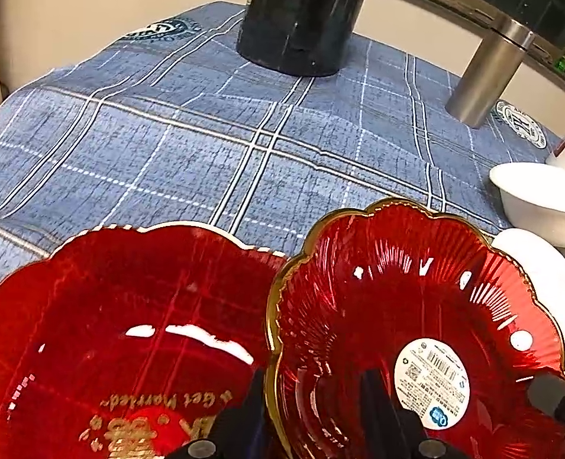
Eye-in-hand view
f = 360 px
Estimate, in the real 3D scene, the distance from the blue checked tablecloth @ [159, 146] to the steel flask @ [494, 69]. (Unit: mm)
449 millimetres

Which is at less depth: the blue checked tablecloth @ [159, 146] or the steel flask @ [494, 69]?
the blue checked tablecloth

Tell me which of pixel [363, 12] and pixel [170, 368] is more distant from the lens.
pixel [363, 12]

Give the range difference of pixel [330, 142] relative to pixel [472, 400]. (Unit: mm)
163 millimetres

